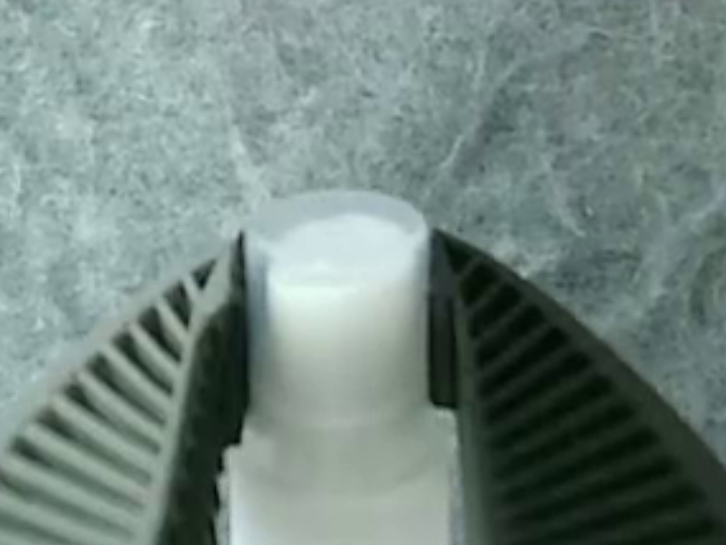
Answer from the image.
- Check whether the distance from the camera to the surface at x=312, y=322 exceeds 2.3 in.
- Yes.
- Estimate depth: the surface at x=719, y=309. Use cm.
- Around 19.3 cm.
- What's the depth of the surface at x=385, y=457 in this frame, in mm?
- Around 130 mm.
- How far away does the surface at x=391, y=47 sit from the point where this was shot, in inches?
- Around 7.9 in.
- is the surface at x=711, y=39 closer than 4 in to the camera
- No.
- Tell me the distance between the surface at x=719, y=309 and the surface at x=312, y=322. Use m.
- Around 0.096 m.
